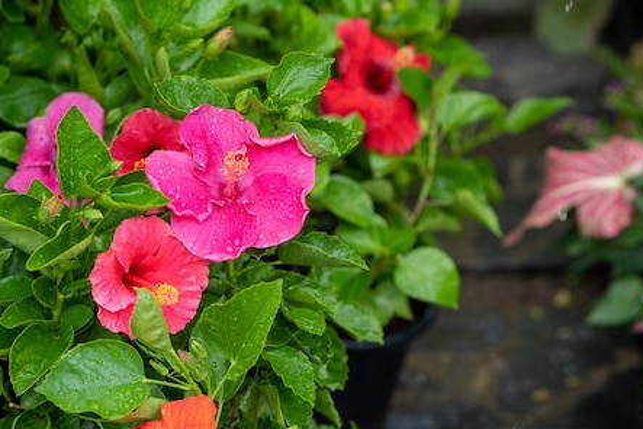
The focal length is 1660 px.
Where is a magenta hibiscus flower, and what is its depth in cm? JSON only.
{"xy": [232, 185], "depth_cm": 122.5}
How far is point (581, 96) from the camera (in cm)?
265.1
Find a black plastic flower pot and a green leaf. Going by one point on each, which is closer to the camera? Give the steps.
Black plastic flower pot: at (378, 375), depth ~ 171.6 cm
Green leaf: at (237, 332), depth ~ 119.1 cm
Depths: 119.1 < 171.6
Closer: green leaf
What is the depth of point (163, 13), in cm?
132.7
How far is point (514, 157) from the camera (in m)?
2.49
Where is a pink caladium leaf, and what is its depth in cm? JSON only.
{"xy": [590, 188], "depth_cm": 199.2}
